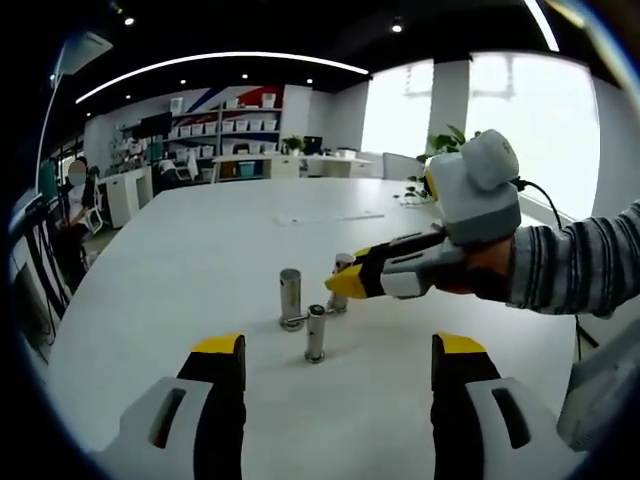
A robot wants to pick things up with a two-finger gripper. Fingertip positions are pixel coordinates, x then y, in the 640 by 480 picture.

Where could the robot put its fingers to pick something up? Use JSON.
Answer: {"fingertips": [[293, 334], [336, 337]]}

